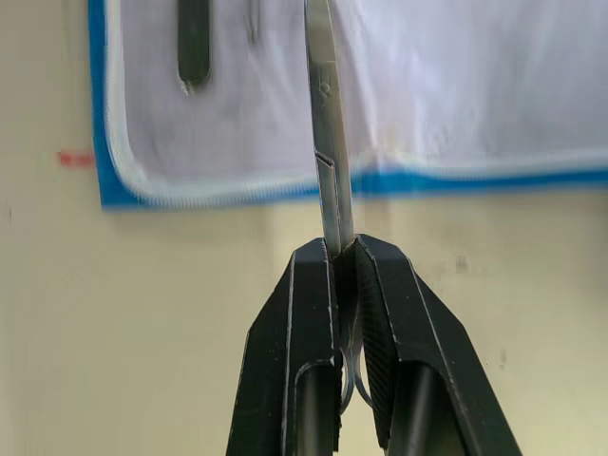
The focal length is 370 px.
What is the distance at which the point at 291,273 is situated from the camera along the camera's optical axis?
0.250 ft

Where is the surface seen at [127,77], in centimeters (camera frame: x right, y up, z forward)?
(-5.4, 4.5, 11.3)

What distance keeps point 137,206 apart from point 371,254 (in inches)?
3.12

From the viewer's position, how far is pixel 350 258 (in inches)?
3.68

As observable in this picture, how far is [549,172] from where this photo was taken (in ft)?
0.42

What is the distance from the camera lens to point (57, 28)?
0.368 feet

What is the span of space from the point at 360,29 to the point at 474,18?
0.04 metres

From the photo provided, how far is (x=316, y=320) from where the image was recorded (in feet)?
0.21

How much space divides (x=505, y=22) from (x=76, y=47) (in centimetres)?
13.8

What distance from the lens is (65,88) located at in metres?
0.11

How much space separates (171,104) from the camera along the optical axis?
11.5 cm

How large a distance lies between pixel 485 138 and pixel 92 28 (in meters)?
0.13

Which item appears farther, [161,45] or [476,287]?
[476,287]

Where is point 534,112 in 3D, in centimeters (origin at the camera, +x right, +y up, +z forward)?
(7.9, 3.8, 12.5)

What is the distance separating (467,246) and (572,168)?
0.143 ft

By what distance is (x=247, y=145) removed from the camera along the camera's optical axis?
11.9 cm

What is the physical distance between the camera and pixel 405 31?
12.0 cm

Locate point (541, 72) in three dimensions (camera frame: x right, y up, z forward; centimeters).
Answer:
(8.0, 5.1, 12.4)
